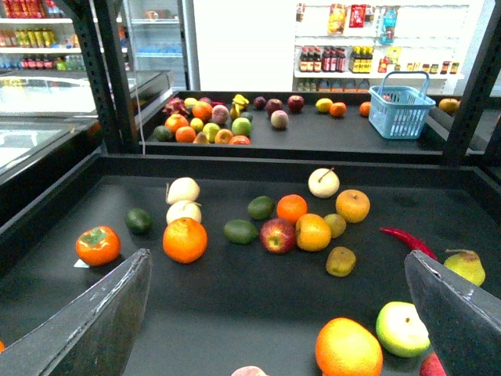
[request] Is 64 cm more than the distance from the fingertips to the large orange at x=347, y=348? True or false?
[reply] True.
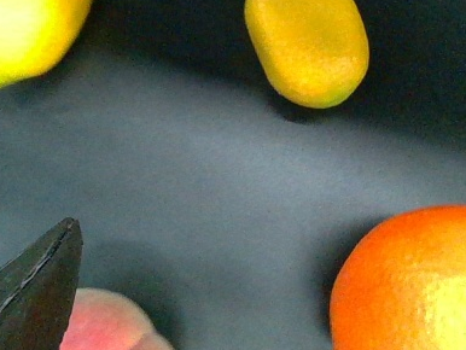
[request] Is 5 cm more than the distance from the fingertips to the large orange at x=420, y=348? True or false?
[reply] False.
